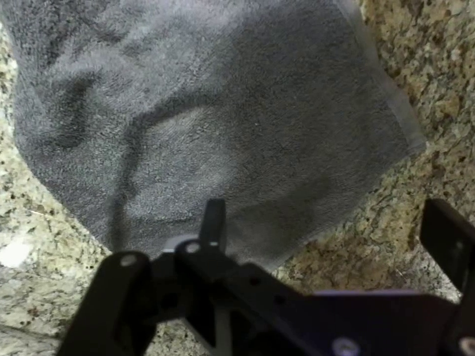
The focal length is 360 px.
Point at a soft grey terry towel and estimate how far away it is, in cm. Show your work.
Pixel: (193, 100)
Opposite edges: (15, 134), (421, 134)
Apparent span = 421 − 15 = 406 px
Actual span ≈ 37.4 cm
Depth = focal length × actual span ÷ apparent span = 360 × 37.4 ÷ 406 = 33.2 cm
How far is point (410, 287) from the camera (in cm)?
44.0
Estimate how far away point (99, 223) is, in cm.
34.1
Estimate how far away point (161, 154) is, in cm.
32.7
